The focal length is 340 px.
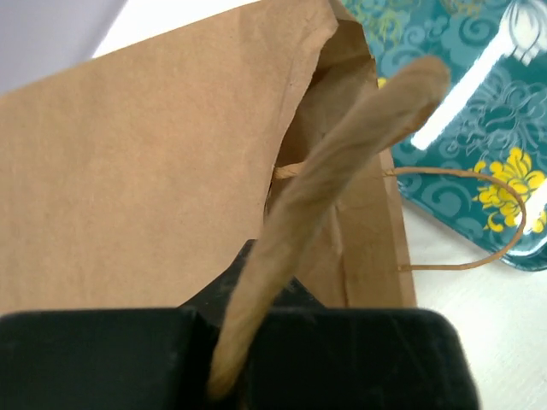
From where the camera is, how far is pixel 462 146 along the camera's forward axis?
259mm

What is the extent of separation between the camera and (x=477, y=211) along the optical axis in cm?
25.6

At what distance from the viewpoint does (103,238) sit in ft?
0.669

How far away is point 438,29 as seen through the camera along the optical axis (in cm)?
26.4

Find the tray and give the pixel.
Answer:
(466, 145)

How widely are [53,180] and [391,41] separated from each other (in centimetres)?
28.1

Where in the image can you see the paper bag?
(145, 171)

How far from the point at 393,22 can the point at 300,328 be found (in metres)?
0.308

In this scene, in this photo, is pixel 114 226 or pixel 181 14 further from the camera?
pixel 181 14

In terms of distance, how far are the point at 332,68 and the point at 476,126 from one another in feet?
0.518

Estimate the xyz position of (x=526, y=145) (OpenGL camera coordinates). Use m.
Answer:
(0.187, 0.048, -0.247)

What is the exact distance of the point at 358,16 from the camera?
0.925 feet

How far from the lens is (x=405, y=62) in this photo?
10.66 inches

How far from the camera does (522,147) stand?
248 millimetres

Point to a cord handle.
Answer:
(522, 215)

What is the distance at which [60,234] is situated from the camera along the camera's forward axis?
0.727 feet

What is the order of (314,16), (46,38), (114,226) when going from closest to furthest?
(314,16)
(114,226)
(46,38)

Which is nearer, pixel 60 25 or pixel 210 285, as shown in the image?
pixel 210 285

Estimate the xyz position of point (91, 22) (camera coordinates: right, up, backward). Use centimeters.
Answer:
(-19.4, 19.7, -34.8)

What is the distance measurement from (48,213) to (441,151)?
0.967 feet
